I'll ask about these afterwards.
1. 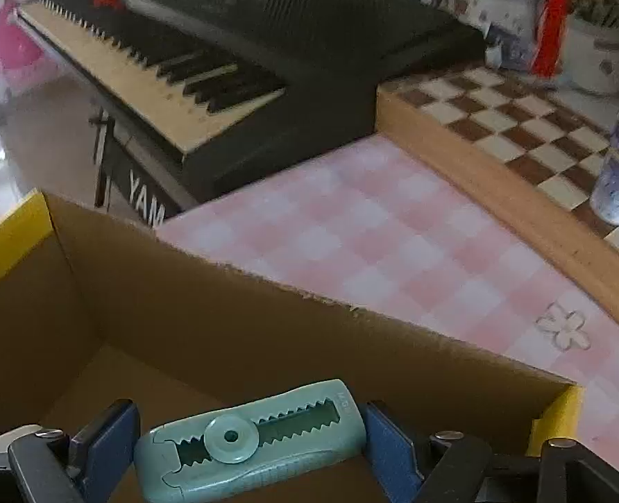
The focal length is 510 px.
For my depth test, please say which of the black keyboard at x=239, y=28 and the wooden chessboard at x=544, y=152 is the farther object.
Looks like the black keyboard.
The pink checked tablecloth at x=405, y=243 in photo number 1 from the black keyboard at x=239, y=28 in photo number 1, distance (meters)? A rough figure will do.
I'd say 0.37m.
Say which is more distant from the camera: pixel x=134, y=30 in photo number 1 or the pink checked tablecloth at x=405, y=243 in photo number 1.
Pixel x=134, y=30 in photo number 1 is further away.
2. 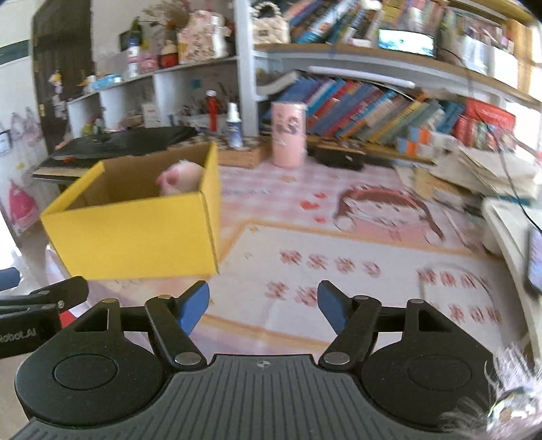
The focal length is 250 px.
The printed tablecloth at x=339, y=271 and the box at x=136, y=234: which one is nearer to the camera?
The box is in front.
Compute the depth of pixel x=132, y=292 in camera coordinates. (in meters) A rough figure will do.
I'd estimate 0.29m.
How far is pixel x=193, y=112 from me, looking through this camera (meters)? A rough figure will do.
It's roughly 0.90m from the lens.
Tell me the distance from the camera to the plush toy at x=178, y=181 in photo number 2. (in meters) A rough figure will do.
0.31m or so.
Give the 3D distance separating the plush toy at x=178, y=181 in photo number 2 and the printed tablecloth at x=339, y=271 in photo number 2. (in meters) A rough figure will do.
approx 0.24m
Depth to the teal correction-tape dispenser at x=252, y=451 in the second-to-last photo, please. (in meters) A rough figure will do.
Roughly 0.12m.
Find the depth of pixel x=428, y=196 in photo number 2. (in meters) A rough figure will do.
I'd say 0.46m.
